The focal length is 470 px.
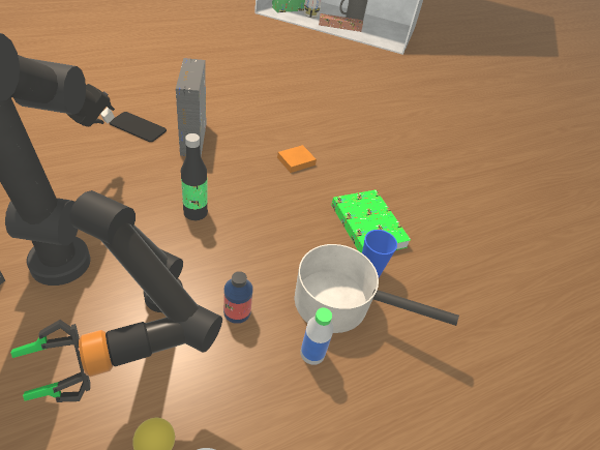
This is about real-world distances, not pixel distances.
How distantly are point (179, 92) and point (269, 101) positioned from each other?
1.491ft

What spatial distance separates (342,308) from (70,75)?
0.685 meters

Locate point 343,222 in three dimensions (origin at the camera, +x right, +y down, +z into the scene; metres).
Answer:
(0.114, -0.005, 1.218)

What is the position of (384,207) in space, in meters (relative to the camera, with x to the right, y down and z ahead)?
(0.224, -0.047, 1.250)

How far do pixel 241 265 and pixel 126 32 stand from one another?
1.211 meters

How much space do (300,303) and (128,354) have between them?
401 millimetres

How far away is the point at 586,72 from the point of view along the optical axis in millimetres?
2078

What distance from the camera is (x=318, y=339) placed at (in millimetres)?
874

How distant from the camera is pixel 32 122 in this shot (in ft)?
4.436

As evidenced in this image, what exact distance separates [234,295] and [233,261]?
0.605ft

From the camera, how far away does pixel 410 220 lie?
1.270 metres

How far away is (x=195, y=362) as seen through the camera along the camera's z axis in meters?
0.914

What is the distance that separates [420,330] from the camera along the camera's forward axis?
3.384ft

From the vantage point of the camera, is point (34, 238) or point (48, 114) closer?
point (34, 238)

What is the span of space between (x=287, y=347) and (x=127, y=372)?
0.308m

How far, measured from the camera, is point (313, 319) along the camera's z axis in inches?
34.43

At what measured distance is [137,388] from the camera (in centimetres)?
86.5

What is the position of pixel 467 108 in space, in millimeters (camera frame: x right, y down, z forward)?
(616, -431, 1729)

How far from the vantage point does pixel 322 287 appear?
3.522 ft
